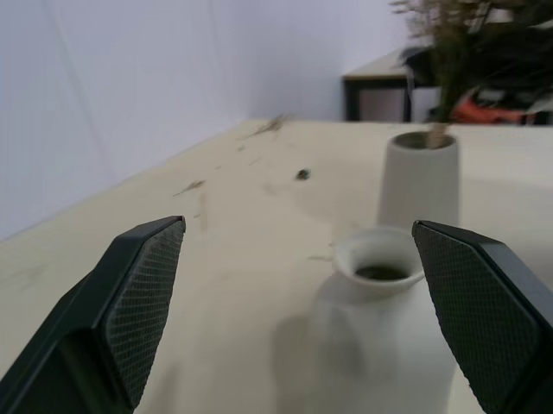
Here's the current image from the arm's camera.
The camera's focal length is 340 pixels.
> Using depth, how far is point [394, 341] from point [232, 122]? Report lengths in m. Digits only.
0.799
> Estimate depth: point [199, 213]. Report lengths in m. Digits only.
0.518
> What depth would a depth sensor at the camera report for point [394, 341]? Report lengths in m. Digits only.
0.152
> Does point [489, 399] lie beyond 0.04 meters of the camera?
yep
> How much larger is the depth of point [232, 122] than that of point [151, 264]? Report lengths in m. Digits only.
0.805
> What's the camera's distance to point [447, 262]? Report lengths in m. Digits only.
0.085
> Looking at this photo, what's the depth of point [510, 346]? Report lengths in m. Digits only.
0.062
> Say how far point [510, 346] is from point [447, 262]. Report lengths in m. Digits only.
0.026
